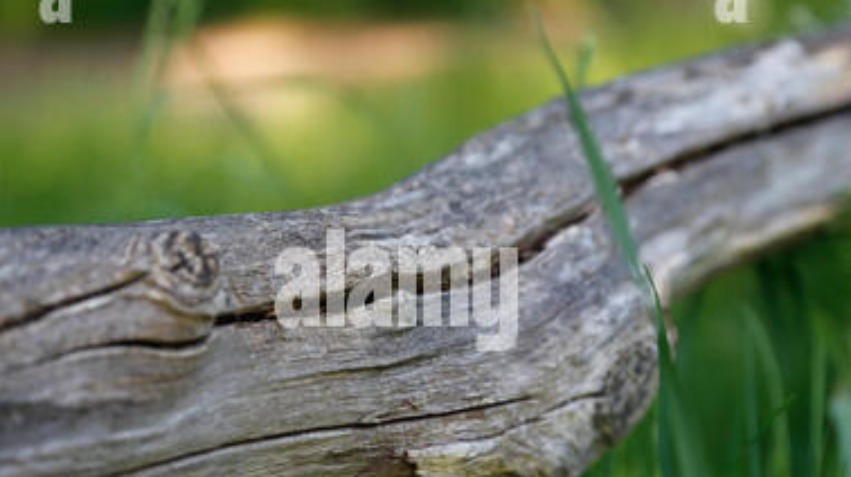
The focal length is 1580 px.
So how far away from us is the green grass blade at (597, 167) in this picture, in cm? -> roughly 54.1 centimeters
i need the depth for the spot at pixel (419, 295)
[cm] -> roughly 58.2 centimeters
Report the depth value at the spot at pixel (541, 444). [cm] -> roughly 60.3 centimeters
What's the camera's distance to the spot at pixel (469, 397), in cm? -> roughly 58.3 centimeters
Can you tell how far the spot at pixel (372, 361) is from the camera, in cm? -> roughly 56.5 centimeters
